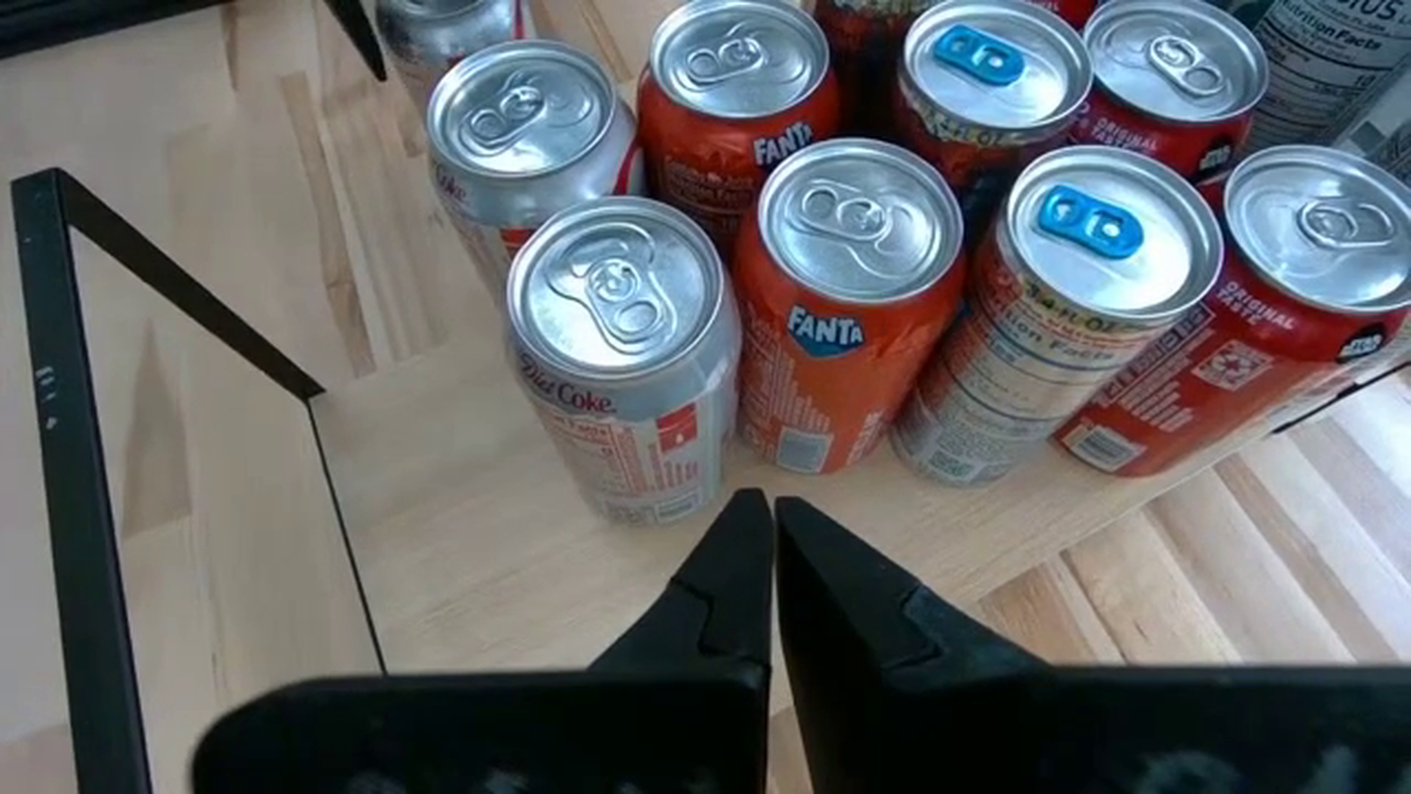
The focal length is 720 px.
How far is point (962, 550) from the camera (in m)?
0.275
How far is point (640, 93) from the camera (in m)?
0.223
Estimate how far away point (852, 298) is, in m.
0.179
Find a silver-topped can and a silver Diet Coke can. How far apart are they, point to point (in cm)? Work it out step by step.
Silver-topped can: at (532, 124), depth ~ 20.3 cm
Silver Diet Coke can: at (625, 318), depth ~ 17.5 cm
Offset in the image plane ~ 6.6 cm
Depth offset = 20.3 - 17.5 = 2.8 cm
Distance = sqrt(offset in the image plane**2 + depth offset**2) = sqrt(6.6**2 + 2.8**2) = 7.2 cm
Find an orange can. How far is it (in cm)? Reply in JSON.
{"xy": [849, 272], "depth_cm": 18.2}
